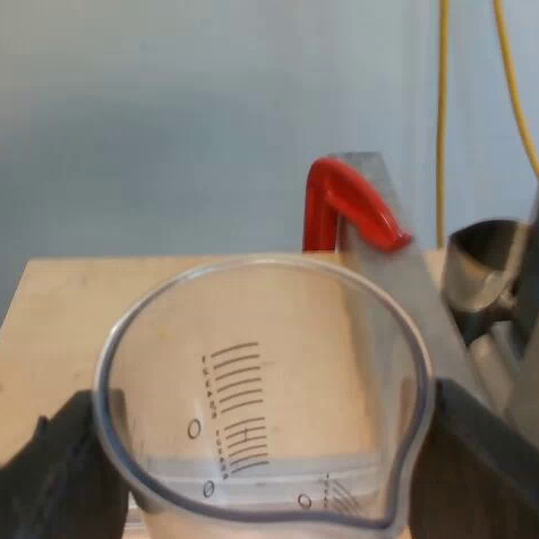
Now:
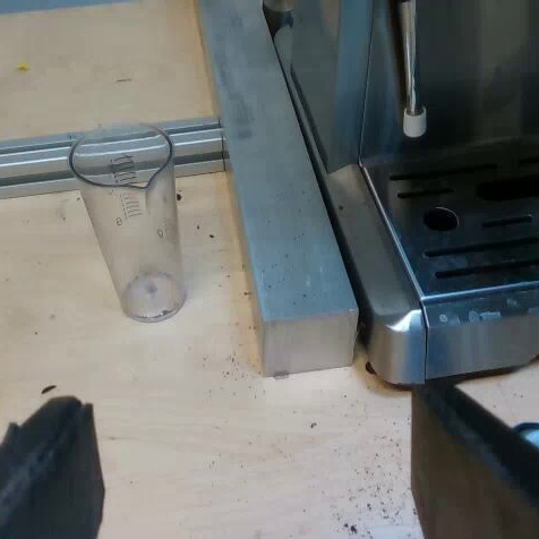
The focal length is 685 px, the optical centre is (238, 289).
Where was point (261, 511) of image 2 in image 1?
out of view
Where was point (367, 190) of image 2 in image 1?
out of view
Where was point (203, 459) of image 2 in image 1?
out of view
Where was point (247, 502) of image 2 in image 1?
out of view
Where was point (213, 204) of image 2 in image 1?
out of view
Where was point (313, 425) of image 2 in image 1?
out of view
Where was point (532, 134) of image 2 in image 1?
out of view
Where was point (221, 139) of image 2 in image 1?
hidden
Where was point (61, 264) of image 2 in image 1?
out of view
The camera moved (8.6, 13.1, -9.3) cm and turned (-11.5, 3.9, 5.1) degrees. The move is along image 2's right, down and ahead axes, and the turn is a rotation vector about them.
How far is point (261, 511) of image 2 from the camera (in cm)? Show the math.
Match in image 1: out of view, so can't triangulate
Depth by eye ~ 33.3 cm
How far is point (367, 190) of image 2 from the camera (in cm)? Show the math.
Match in image 1: out of view, so can't triangulate
Depth by eye ~ 40.2 cm
